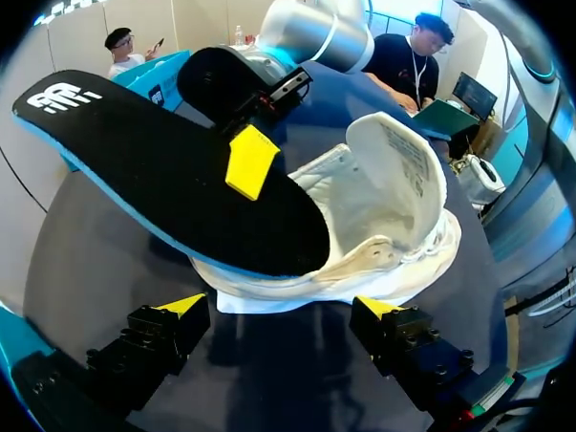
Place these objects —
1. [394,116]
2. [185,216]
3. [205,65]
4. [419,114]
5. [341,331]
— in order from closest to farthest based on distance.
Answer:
1. [185,216]
2. [205,65]
3. [341,331]
4. [394,116]
5. [419,114]

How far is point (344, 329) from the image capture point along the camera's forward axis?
0.563ft

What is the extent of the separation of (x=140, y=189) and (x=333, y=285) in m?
0.111

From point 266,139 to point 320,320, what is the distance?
0.167m

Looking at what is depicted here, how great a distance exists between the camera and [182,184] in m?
0.081

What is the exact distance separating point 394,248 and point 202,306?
4.45 inches

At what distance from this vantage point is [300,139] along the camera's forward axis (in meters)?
0.333

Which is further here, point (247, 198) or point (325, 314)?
point (325, 314)

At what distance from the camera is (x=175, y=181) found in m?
0.079

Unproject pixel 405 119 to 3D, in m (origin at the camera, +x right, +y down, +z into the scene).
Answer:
(0.316, -0.258, 0.430)

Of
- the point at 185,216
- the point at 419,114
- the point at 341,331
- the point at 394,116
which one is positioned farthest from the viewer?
the point at 419,114

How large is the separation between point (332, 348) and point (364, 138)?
0.594 feet

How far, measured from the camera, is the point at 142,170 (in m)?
0.067

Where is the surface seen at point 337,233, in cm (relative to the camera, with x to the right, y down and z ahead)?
(4.6, 1.6, 18.3)

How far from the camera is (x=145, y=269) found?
0.626 feet

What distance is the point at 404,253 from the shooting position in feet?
0.363

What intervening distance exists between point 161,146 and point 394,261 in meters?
0.145

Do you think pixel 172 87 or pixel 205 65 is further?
pixel 172 87

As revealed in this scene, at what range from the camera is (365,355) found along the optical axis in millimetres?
155

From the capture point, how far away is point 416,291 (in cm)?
16.0

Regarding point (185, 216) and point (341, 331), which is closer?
point (185, 216)

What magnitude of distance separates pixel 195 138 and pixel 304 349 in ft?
0.628

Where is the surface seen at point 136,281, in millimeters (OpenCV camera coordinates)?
(-180, 77, 181)
